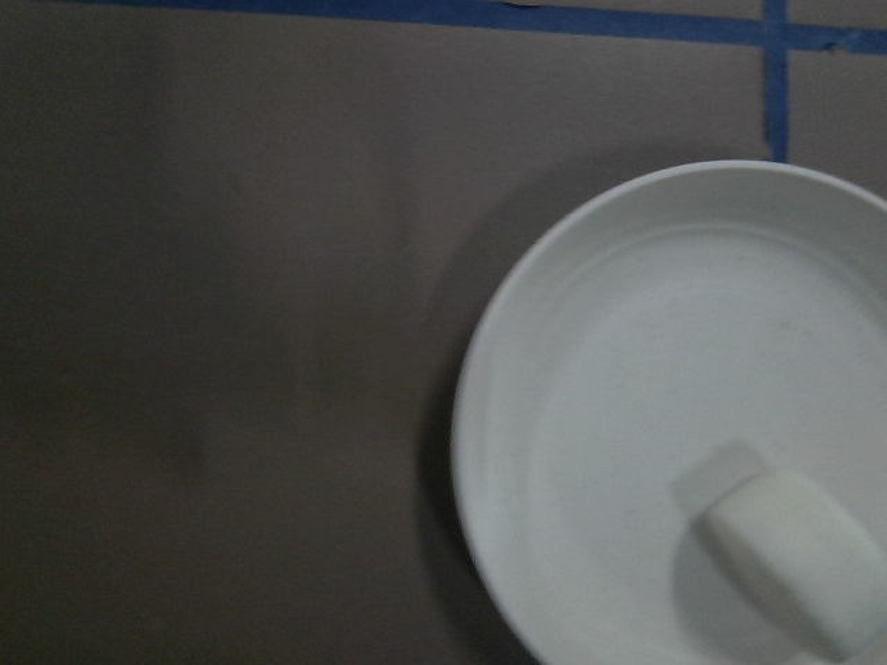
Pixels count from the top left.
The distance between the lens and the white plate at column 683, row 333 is 22.6 cm.
